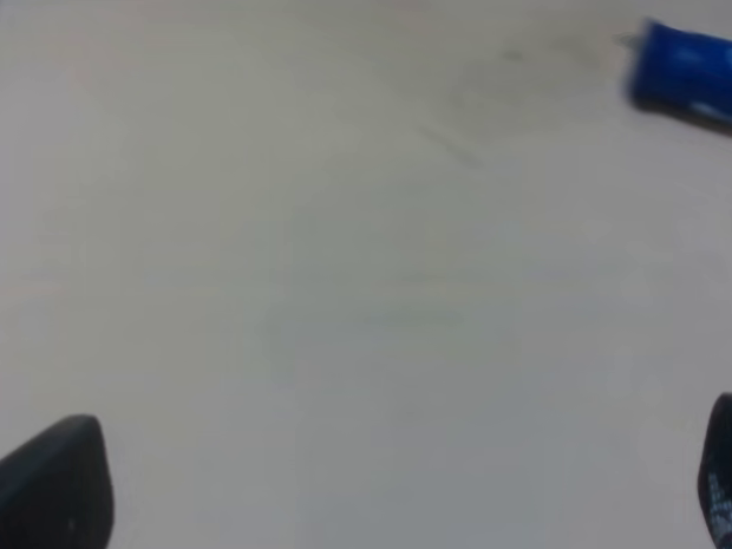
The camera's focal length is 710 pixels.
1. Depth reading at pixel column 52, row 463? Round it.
10 cm.
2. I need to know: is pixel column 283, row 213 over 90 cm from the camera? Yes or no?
No.
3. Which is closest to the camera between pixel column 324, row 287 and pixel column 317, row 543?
Pixel column 317, row 543.
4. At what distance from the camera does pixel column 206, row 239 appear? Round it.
41 cm.
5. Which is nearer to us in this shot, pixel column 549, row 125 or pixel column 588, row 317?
Pixel column 588, row 317.
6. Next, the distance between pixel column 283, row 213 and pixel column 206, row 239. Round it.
5 cm.
